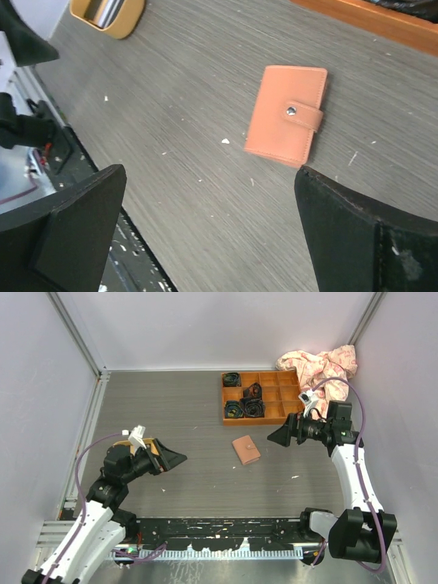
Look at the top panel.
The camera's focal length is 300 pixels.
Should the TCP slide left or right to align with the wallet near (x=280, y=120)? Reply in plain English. Looks like right.
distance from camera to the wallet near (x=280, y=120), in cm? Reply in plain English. 32 centimetres from the camera.
